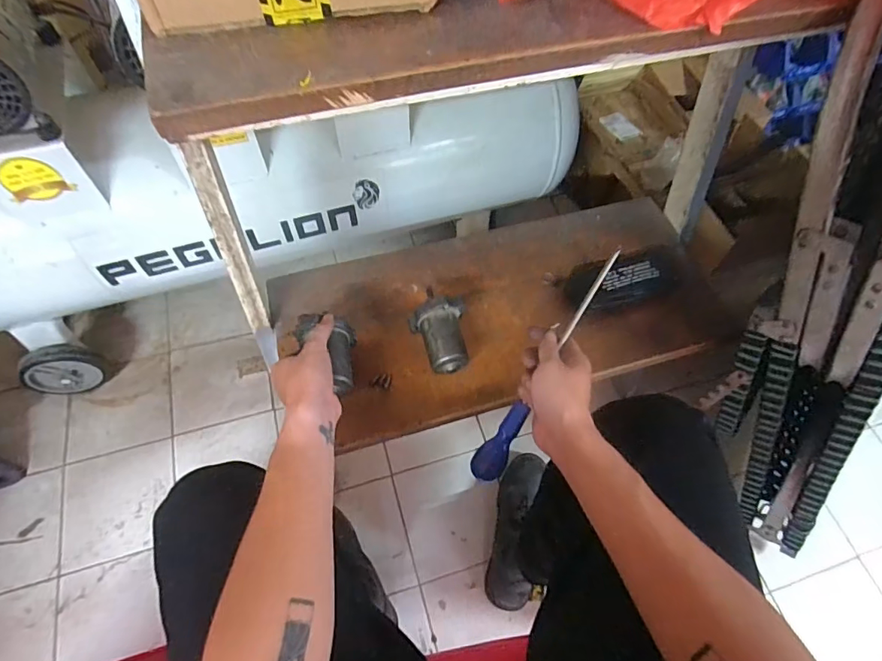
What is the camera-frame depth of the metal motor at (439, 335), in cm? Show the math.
Edges: (429, 286), (438, 374)
Actual span across the view: about 11.4 cm
Apparent span = sqrt((438 - 429)^2 + (374 - 286)^2) = 88 px
Focal length: about 490 px
Distance from the camera = focal length * actual span / apparent span = 490 * 11.4 / 88 = 63.5 cm
